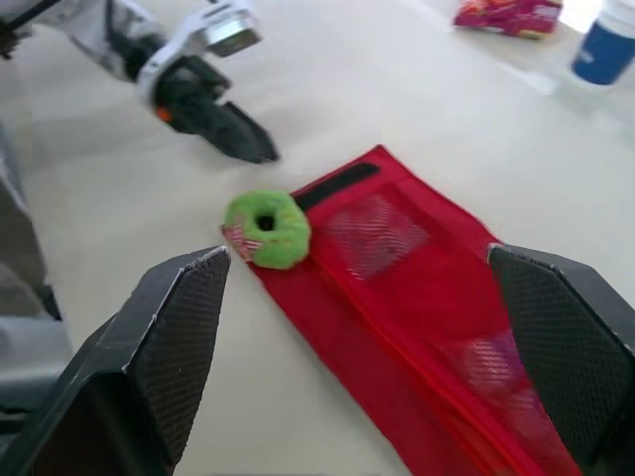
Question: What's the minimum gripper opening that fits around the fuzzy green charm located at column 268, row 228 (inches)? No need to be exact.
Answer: 3 inches

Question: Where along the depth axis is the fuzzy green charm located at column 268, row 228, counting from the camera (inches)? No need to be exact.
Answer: 13 inches

